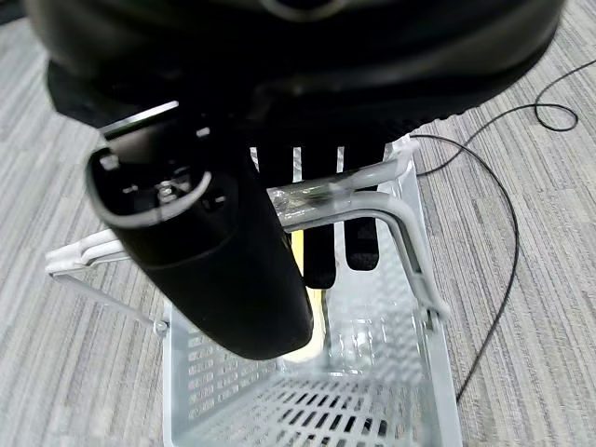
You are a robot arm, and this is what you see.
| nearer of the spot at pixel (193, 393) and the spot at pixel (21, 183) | The spot at pixel (193, 393). |
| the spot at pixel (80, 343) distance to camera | 74.9 cm. |
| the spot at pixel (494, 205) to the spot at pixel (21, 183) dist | 175.6 cm. |
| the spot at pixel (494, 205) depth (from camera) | 66.4 cm. |
